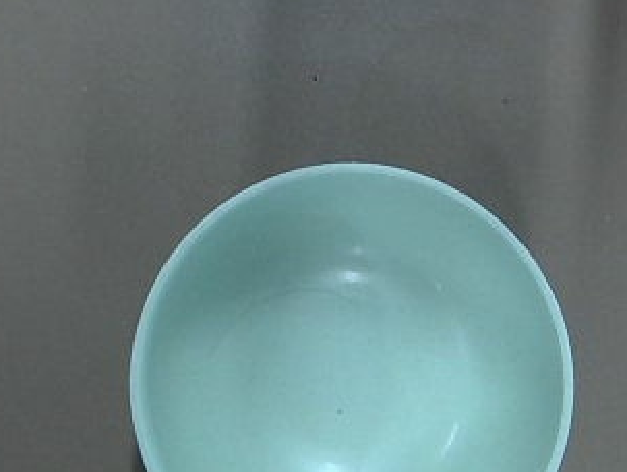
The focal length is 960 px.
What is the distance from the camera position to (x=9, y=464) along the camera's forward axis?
33.9 centimetres

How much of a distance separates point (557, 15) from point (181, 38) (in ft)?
0.46

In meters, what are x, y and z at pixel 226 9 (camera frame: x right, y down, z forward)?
(-0.032, -0.084, 0.359)

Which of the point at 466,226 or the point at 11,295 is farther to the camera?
the point at 11,295

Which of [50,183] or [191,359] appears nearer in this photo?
[191,359]

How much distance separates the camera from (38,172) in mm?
351

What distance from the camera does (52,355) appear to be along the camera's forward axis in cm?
34.4

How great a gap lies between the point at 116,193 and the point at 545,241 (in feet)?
0.52

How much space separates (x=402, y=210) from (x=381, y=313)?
4.9cm

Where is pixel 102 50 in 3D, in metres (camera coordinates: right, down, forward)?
(-0.078, -0.068, 0.356)

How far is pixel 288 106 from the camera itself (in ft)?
1.17

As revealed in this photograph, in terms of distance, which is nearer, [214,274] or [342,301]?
[214,274]

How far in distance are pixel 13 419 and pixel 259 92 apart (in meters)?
0.15

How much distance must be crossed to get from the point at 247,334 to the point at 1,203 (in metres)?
0.10

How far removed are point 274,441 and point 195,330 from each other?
0.05m

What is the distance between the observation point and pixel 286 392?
0.34 m

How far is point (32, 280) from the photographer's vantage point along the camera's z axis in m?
0.35

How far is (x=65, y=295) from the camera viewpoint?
347mm

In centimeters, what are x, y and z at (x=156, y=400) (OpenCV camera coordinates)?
(-4.9, 5.2, 29.8)

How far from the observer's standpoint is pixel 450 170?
1.163ft

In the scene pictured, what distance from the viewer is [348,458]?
13.34 inches
